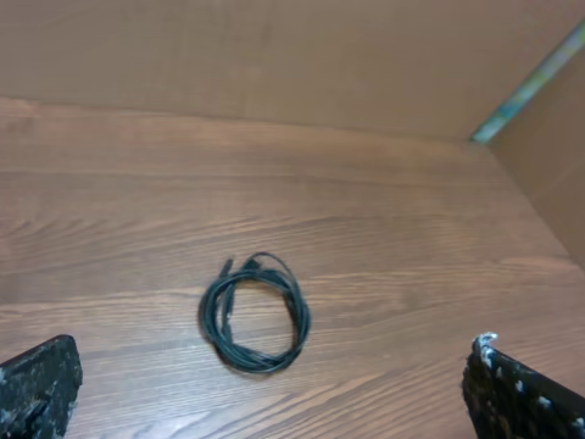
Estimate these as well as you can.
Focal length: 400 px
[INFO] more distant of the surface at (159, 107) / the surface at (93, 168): the surface at (159, 107)
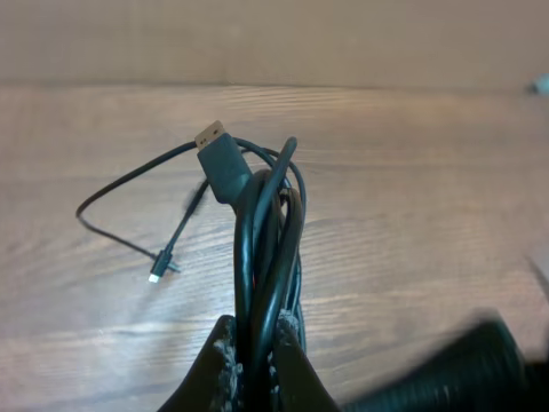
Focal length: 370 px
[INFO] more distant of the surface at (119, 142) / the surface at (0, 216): the surface at (119, 142)
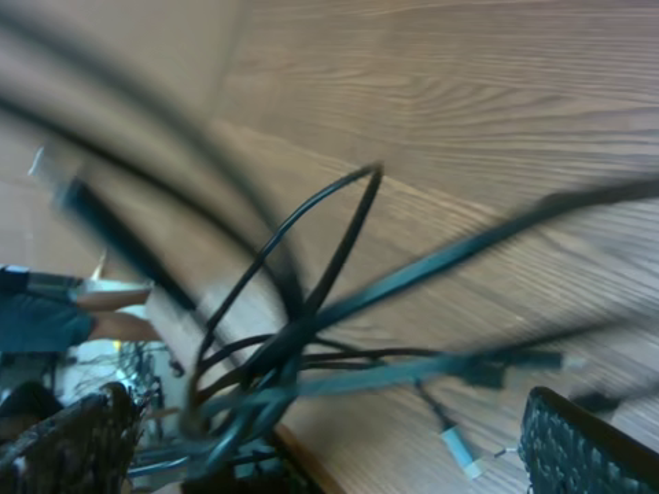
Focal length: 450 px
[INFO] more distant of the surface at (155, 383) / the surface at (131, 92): the surface at (155, 383)
